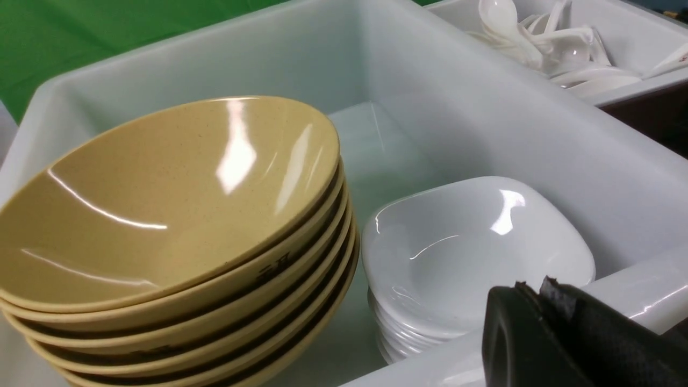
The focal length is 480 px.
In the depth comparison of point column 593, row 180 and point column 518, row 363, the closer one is point column 518, row 363.
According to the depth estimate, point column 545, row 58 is 57.7 cm from the camera.
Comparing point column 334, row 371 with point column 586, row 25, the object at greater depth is point column 586, row 25.
